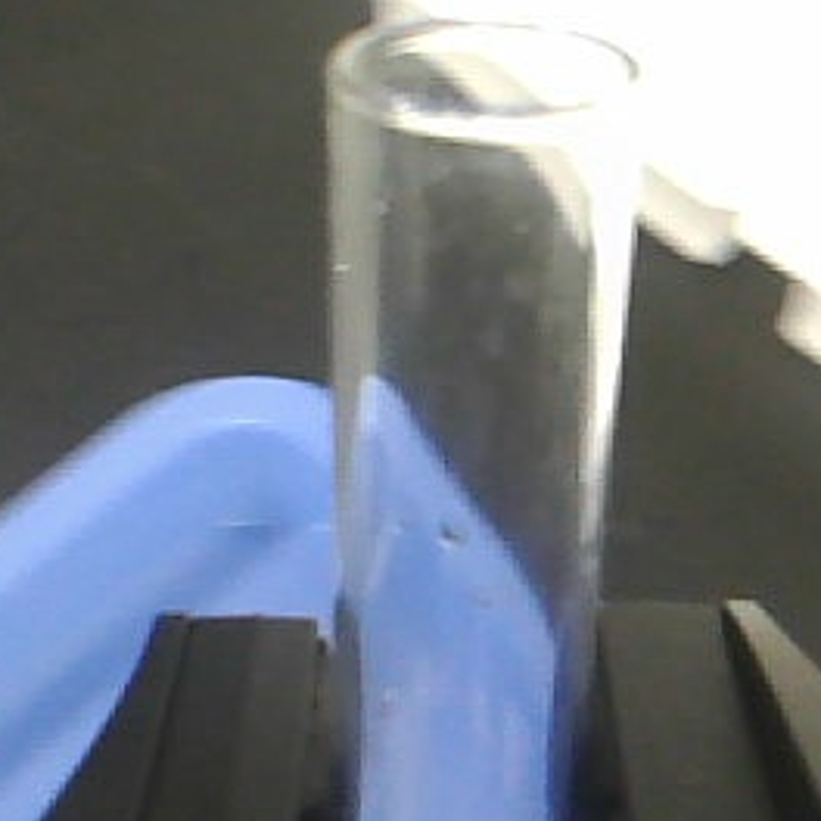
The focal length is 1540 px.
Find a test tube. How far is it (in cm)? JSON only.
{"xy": [486, 166], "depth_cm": 9.0}
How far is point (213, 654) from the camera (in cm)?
10.0
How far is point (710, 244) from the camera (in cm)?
40.8
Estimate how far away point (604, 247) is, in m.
0.093
